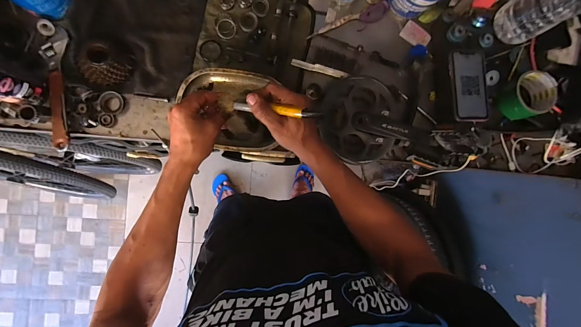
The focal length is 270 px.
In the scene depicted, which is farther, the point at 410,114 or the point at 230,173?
the point at 230,173

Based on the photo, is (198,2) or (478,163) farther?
(478,163)

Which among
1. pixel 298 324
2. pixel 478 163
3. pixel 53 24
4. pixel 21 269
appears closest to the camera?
pixel 298 324

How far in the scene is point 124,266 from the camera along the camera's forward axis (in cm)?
35.8

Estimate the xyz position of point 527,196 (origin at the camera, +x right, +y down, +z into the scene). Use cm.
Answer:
(68.7, 9.5, 80.0)

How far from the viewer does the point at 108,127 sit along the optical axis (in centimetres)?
52.9

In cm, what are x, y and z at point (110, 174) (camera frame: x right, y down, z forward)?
(-86.1, 5.1, 127.3)

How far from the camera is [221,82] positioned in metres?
0.54

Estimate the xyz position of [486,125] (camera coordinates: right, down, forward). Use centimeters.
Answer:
(40.6, -8.0, 56.8)

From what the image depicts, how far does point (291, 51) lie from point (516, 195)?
801mm

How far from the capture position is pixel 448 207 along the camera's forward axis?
1110 millimetres

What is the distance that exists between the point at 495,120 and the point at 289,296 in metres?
0.57

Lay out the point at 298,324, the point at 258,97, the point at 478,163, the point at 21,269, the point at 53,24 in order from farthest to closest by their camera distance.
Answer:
the point at 21,269 > the point at 478,163 > the point at 53,24 > the point at 258,97 > the point at 298,324

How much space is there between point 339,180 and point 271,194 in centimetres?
104.4

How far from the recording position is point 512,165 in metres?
0.65

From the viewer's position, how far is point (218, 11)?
0.55 meters

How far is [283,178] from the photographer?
144.5 centimetres

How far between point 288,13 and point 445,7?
1.104ft

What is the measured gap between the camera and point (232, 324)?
0.762 ft

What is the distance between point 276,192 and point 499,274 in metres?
0.95

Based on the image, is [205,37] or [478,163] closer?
[205,37]

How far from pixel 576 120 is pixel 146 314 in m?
0.85

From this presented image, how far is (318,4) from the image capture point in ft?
1.99
